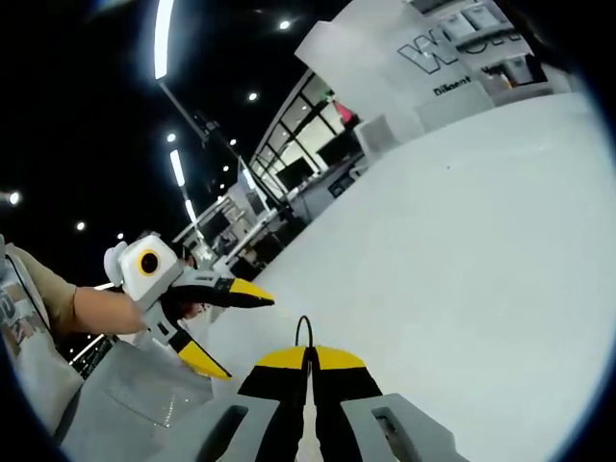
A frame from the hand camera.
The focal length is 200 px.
- nearer item, point (185, 270) vs point (450, 192): Point (185, 270)
- nearer item, point (349, 131) vs point (421, 144): Point (421, 144)
- nearer item, point (286, 367) vs point (291, 143): Point (286, 367)
- point (246, 328) camera range: 35.6 cm
- range point (185, 270) to point (246, 328): 19.5 cm
